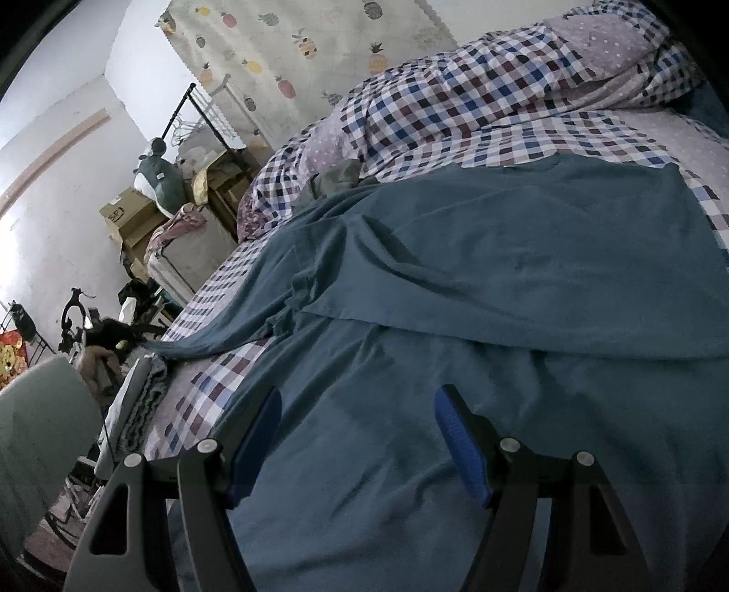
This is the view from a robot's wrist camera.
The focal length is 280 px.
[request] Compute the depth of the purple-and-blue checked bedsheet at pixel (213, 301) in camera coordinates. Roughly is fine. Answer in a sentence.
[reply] The depth of the purple-and-blue checked bedsheet at pixel (213, 301) is 68 cm.
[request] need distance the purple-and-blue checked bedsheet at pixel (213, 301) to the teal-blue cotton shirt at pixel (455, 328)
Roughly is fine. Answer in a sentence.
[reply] From the purple-and-blue checked bedsheet at pixel (213, 301) to the teal-blue cotton shirt at pixel (455, 328) it is 67 cm.
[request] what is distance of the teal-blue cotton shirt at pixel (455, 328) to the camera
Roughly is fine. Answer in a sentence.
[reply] The teal-blue cotton shirt at pixel (455, 328) lies at roughly 18 cm from the camera.
